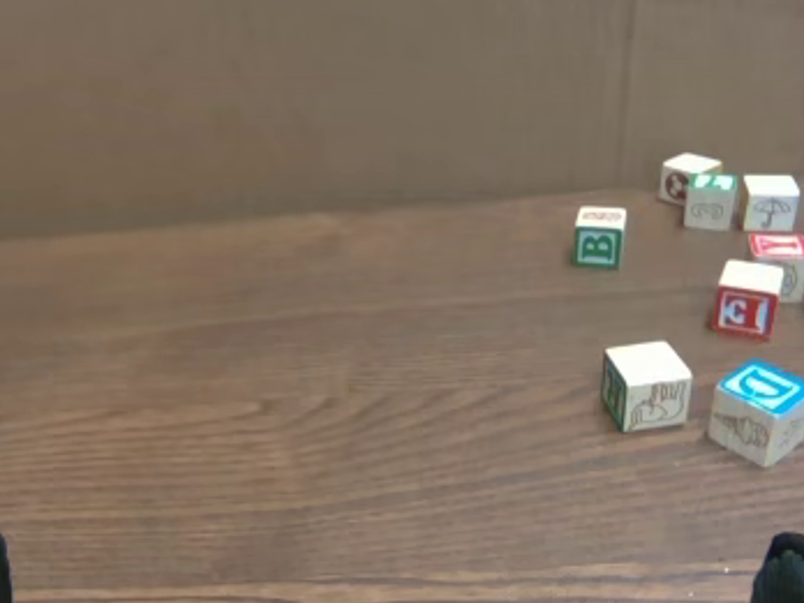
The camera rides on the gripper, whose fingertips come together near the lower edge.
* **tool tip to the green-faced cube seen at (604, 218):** 437 mm
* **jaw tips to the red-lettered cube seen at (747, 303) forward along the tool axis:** 293 mm
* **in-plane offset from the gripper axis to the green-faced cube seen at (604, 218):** right by 164 mm; down by 89 mm
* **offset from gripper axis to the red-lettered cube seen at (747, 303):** right by 213 mm; down by 102 mm
